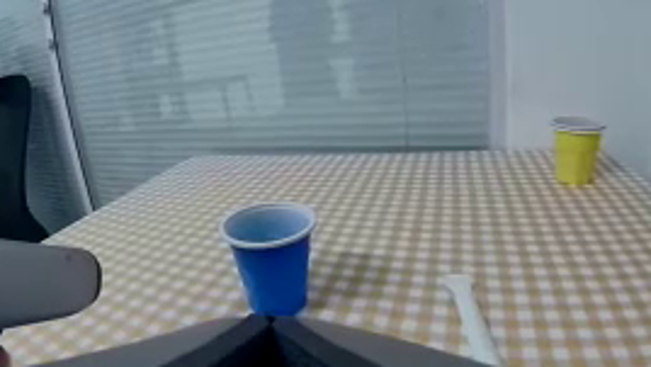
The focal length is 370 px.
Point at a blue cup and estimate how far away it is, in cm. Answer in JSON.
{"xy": [270, 283], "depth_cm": 25.6}
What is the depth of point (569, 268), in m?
0.254
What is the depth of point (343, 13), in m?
0.642
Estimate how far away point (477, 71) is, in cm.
57.5
